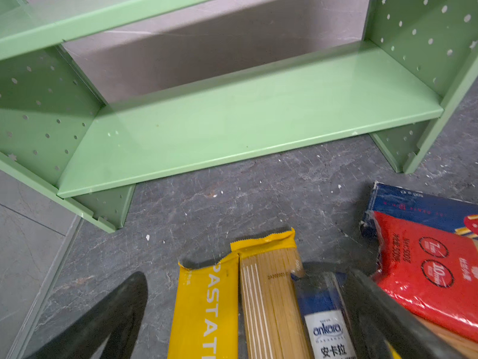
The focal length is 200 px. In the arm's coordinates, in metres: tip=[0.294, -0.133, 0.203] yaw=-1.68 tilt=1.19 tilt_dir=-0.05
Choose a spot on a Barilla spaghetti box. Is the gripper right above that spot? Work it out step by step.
Barilla spaghetti box: at (459, 216)
Going straight down, the gripper lands at: (271, 327)
Error right in the image ~ 0.224 m
Error up in the image ~ 0.088 m
Image right, in the arm's axes = (cos(yaw), sin(yaw)) = (cos(-1.68), sin(-1.68)) = (-0.109, -0.994)
Image up, in the arm's axes = (-sin(yaw), cos(yaw)) = (0.994, -0.109)
Move = error right * image right + error up * image up = 0.224 * (-0.109, -0.994) + 0.088 * (0.994, -0.109) = (0.063, -0.232) m
Goal = tip + move = (0.294, -0.133) + (0.063, -0.232) = (0.357, -0.365) m
Distance to move = sqrt(0.063**2 + (-0.232)**2) = 0.240 m
Lined up (within 0.02 m)? 0.240 >= 0.02, so no
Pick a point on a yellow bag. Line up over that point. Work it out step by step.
Yellow bag: at (205, 317)
Going straight down, the gripper lands at: (271, 327)
Error right in the image ~ -0.076 m
Error up in the image ~ 0.011 m
Image right, in the arm's axes = (cos(yaw), sin(yaw)) = (cos(-1.68), sin(-1.68)) = (-0.109, -0.994)
Image up, in the arm's axes = (-sin(yaw), cos(yaw)) = (0.994, -0.109)
Move = error right * image right + error up * image up = -0.076 * (-0.109, -0.994) + 0.011 * (0.994, -0.109) = (0.019, 0.074) m
Goal = tip + move = (0.294, -0.133) + (0.019, 0.074) = (0.313, -0.059) m
Distance to move = sqrt(0.019**2 + 0.074**2) = 0.076 m
Lined up before moving (within 0.02 m)? 0.076 >= 0.02, so no
